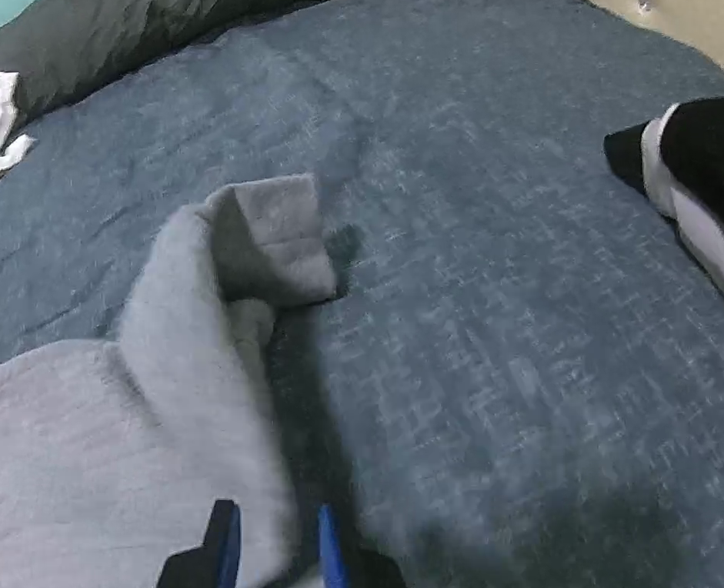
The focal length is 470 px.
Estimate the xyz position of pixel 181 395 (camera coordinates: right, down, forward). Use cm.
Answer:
(-7.3, 4.0, 18.1)

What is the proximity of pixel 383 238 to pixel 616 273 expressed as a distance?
0.466 feet

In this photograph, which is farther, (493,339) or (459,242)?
(459,242)

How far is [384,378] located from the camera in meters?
0.23

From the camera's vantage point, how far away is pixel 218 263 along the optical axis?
213mm

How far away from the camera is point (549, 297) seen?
24.4 centimetres

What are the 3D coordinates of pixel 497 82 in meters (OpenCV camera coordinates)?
(0.133, -0.205, 0.411)

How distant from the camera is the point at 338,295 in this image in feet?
0.88

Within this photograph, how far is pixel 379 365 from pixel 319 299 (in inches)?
2.16

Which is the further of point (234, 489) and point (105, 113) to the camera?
point (105, 113)

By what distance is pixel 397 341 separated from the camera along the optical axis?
0.24m

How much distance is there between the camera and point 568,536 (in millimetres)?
163

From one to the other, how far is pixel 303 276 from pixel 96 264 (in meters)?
0.19

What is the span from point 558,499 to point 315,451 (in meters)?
0.11

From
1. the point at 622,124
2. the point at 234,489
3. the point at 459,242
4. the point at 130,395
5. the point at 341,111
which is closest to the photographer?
the point at 234,489

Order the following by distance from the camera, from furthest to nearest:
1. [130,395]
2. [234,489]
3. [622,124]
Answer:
[622,124] → [130,395] → [234,489]

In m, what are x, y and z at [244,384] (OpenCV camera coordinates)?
(-0.046, 0.035, 0.180)

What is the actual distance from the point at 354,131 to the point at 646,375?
28.9 centimetres

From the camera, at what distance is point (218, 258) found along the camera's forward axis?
0.21 meters

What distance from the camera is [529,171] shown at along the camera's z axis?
1.045ft

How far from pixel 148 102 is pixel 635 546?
64.4cm

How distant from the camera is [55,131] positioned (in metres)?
0.57

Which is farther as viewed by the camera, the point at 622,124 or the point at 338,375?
the point at 622,124
